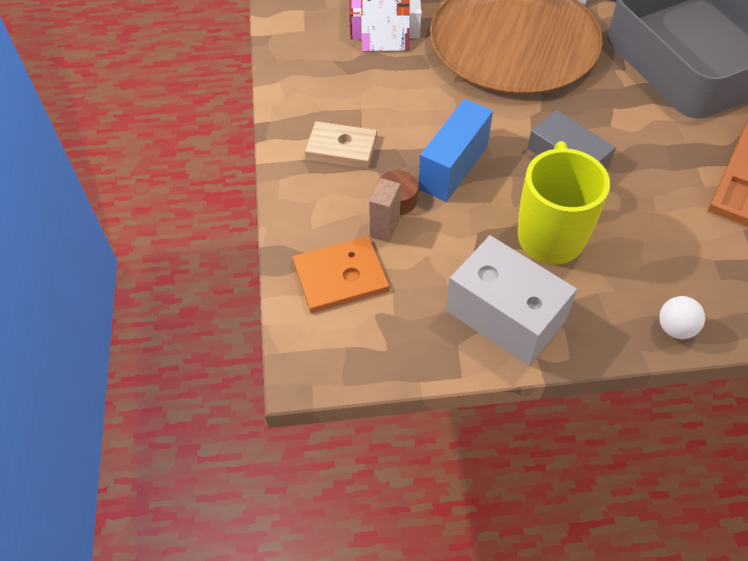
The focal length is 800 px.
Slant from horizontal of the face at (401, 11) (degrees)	62
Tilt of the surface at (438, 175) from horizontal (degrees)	90
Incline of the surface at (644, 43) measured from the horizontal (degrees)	90
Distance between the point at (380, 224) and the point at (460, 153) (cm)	11.2
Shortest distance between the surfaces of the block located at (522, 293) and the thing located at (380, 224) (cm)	9.4
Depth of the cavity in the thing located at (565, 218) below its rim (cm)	8.7
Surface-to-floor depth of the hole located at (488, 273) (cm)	0.5
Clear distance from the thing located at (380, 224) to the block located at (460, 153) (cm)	4.7
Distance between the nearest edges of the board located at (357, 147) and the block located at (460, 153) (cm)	6.2
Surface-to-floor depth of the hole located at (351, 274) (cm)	0.6
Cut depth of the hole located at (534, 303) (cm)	0.8
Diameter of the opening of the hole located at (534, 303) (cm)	1.4
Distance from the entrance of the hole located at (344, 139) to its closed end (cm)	1.1
